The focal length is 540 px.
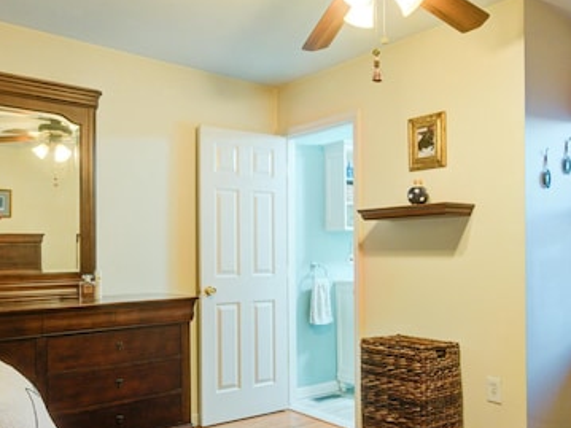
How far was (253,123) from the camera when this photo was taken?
13.3ft

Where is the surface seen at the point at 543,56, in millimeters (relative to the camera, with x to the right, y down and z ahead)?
(1303, -791, 2828)

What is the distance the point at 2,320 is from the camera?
236 cm

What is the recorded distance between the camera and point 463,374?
114 inches

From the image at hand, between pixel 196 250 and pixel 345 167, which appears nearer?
pixel 196 250

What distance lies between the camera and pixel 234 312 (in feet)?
12.1

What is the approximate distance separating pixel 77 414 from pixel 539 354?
234 cm

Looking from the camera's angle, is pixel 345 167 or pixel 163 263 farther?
pixel 345 167

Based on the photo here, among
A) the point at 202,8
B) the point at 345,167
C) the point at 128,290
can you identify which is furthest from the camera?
the point at 345,167

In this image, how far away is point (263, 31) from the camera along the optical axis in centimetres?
307

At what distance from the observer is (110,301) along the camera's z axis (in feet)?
9.16

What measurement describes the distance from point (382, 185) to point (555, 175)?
0.95 m

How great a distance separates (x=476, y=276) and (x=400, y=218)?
1.78 feet

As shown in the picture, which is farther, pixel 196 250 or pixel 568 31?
pixel 196 250

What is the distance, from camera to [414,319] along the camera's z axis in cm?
315

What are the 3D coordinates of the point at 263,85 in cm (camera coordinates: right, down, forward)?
(-17, -96, 411)

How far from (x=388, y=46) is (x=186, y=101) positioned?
136 centimetres

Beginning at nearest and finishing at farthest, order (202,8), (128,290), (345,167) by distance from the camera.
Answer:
1. (202,8)
2. (128,290)
3. (345,167)

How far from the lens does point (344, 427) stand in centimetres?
348

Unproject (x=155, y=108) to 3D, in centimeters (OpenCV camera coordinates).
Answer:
(-86, -68, 354)

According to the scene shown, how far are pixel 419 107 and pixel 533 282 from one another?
3.83 ft

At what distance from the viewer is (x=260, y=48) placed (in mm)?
3347

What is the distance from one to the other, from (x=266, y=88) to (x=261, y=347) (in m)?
1.94
